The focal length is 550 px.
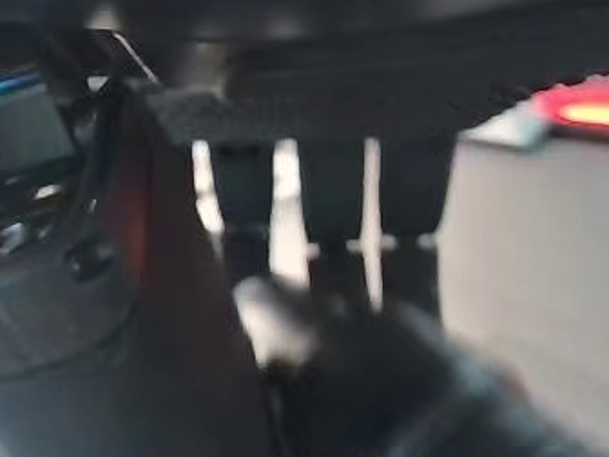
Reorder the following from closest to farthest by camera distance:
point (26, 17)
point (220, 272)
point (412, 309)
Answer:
1. point (26, 17)
2. point (220, 272)
3. point (412, 309)

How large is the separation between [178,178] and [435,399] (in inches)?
2.09

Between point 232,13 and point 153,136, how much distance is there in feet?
0.074

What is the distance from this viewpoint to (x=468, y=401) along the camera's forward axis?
8.3 cm

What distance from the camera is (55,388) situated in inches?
2.55

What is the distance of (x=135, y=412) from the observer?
0.072 metres

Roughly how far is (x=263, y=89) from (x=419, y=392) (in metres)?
0.056

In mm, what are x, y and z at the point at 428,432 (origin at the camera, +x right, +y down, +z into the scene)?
(20, 32, 84)

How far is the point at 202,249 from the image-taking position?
0.248ft

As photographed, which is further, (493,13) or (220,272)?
(220,272)

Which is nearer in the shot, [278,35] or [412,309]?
[278,35]

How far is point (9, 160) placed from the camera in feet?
0.209

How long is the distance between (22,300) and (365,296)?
0.267 feet

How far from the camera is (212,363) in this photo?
0.079 metres

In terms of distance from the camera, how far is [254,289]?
0.115m

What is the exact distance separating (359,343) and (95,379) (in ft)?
0.175

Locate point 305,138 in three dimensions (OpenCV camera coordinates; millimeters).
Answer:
(0, -12, 78)

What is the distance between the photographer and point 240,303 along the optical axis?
111mm

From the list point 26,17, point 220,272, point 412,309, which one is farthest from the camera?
point 412,309

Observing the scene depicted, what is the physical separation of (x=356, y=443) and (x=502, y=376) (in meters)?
0.026

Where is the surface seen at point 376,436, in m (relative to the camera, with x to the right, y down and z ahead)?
(0.012, 0.035, 0.089)

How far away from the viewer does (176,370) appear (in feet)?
0.240

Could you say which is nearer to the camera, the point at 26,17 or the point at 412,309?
the point at 26,17
